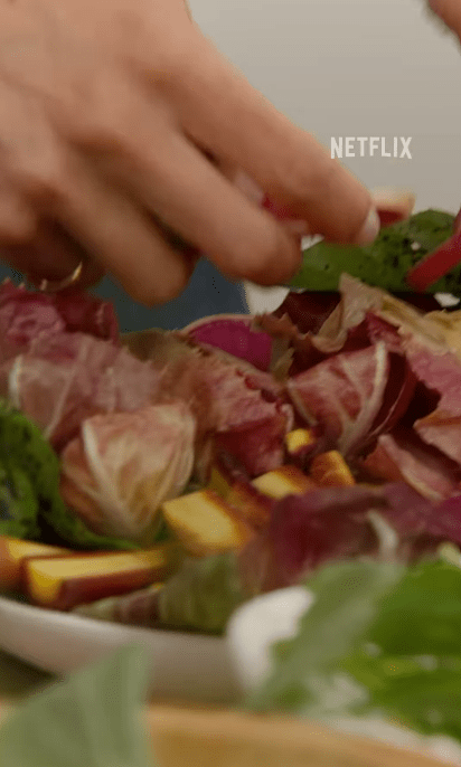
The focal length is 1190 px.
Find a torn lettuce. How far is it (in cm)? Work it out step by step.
Location: (382, 257)
Opposite edges: (292, 280), (451, 233)
Apparent span = √((451 - 292)² + (280 - 233)²) = 166 px
True span ≈ 7.3 cm
Distance = focal length × true span / apparent span = 1190 × 7.3 / 166 = 52.3 cm
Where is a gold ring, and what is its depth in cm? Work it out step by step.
Location: (60, 282)
Opposite edges: (39, 291), (82, 271)
Apparent span = √((82 - 39)² + (291 - 271)²) = 47 px
True span ≈ 1.8 cm
Distance = focal length × true span / apparent span = 1190 × 1.8 / 47 = 45.6 cm
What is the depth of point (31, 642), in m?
0.319
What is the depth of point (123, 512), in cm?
36.6
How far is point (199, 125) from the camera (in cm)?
40.6
